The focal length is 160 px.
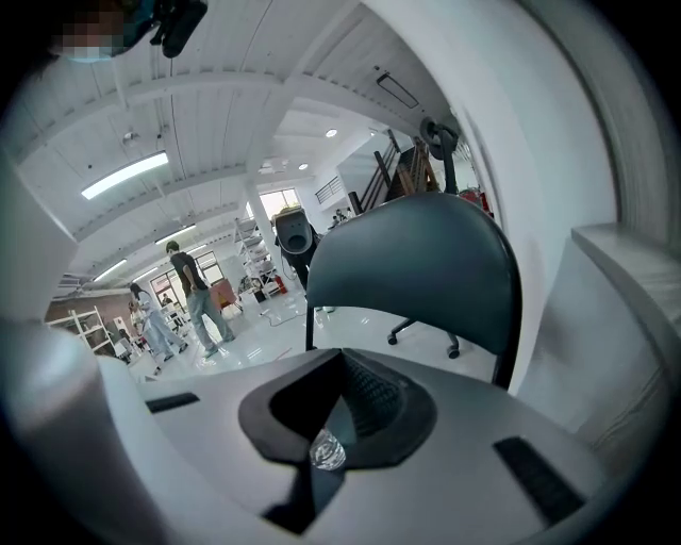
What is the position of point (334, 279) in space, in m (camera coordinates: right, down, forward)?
(-0.016, 0.016, 0.339)

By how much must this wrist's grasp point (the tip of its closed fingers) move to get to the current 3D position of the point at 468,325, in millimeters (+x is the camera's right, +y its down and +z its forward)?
(140, 3, 33)

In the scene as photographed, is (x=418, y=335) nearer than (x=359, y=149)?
Yes

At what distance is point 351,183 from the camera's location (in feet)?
11.793

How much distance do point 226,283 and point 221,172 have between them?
2398 mm

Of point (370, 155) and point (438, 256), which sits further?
point (370, 155)

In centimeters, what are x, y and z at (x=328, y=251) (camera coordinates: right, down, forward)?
(-3.0, -4.4, 35.3)

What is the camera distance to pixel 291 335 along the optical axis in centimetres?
159.7

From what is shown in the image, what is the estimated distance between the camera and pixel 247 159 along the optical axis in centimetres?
244.6

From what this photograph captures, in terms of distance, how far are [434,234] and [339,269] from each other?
19.3 cm

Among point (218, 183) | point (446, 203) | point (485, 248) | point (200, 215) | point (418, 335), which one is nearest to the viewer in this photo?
point (485, 248)

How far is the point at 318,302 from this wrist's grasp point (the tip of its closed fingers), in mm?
300

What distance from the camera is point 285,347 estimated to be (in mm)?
1411

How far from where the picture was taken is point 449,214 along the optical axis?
0.496 ft

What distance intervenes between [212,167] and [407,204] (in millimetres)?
3610

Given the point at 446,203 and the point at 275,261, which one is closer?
the point at 446,203

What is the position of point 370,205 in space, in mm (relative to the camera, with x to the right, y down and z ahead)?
(720, -1647, 3837)

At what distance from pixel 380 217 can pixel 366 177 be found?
14.616 feet

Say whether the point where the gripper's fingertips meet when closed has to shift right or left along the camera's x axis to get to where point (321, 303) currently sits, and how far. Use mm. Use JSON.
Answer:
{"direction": "left", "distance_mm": 42}

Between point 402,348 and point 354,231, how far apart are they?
2.907 feet

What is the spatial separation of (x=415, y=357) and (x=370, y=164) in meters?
4.838

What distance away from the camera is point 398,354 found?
0.863m

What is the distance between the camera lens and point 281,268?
3.498 metres

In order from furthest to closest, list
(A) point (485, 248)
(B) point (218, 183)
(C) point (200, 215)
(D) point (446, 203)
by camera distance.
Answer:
(C) point (200, 215) → (B) point (218, 183) → (D) point (446, 203) → (A) point (485, 248)

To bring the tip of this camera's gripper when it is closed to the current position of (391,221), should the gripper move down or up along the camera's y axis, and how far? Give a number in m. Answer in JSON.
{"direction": "up", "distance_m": 0.124}

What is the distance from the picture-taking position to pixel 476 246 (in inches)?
5.10

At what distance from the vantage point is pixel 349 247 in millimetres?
295
